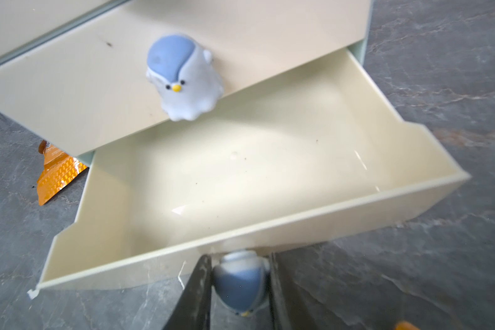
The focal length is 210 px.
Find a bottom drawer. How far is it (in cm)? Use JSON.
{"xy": [303, 164], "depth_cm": 13.4}
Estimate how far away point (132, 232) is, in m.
0.14
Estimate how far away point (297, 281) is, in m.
0.11
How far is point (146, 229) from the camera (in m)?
0.14
